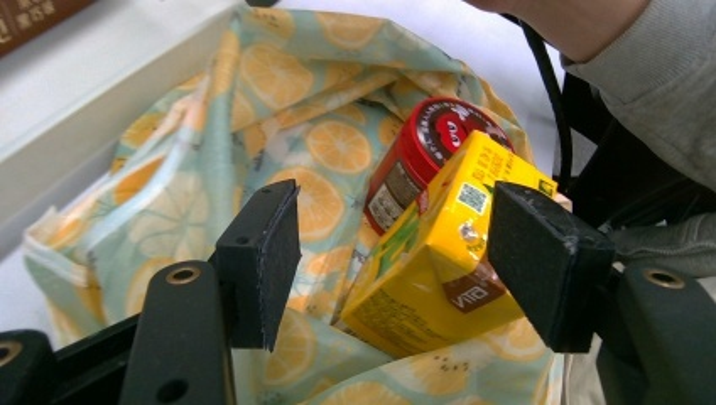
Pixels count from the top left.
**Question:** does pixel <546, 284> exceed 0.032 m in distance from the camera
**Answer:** Yes.

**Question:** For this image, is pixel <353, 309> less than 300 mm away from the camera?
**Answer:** Yes.

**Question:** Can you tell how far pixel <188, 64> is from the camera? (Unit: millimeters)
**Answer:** Approximately 230 mm.

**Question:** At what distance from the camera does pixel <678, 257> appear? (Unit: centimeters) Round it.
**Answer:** Approximately 36 cm.

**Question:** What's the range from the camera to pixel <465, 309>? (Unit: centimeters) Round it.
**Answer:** Approximately 12 cm.

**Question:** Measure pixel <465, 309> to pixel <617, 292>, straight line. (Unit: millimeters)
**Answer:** Approximately 63 mm.

